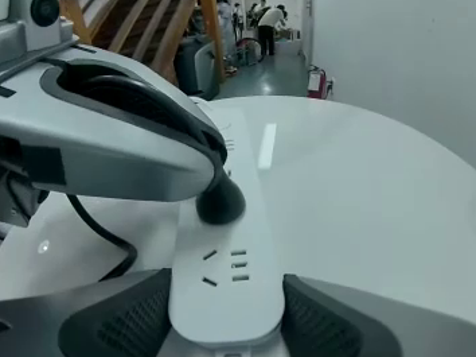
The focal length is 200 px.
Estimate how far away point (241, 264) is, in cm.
9.2
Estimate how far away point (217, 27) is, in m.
2.10
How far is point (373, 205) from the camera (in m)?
0.15
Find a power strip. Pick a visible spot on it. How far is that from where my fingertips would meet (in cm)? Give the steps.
Where the fingertips would meet: pixel (219, 272), depth: about 10.7 cm
Power strip: pixel (226, 302), depth: about 8.0 cm
Ahead = object depth - fingertip depth = 8.0 - 10.7 = -2.7 cm
Right of the fingertips: about 0.5 cm
Down from the fingertips: about 0.1 cm
Total distance = sqrt(ahead^2 + right^2 + down^2) = sqrt((-2.7)^2 + 0.5^2 + 0.1^2) = 2.7 cm
